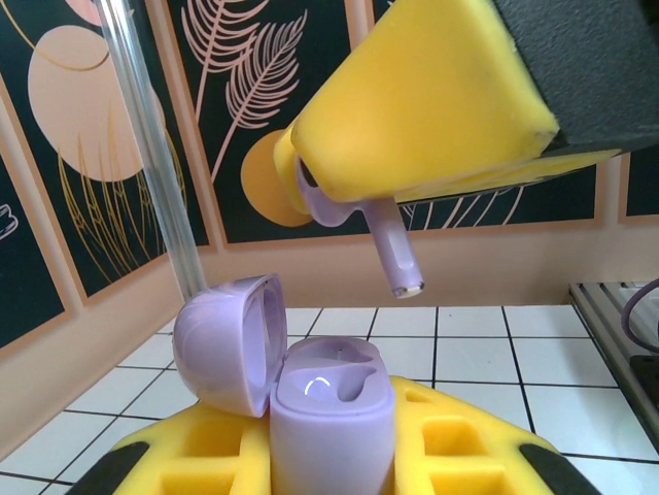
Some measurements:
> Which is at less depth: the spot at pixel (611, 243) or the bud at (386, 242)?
bud at (386, 242)
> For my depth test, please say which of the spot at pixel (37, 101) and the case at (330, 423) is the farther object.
spot at pixel (37, 101)
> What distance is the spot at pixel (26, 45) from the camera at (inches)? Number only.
22.8
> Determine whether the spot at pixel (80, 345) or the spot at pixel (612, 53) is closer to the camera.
spot at pixel (612, 53)
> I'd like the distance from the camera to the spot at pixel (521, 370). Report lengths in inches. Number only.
19.5
